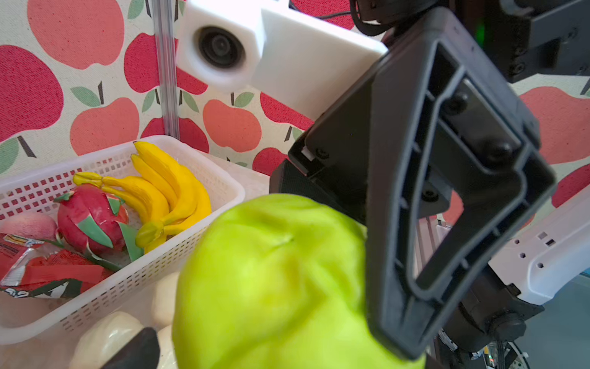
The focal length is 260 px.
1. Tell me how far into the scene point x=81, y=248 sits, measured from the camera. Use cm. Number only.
35
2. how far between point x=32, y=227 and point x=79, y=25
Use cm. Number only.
37
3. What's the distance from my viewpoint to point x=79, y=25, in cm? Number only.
47
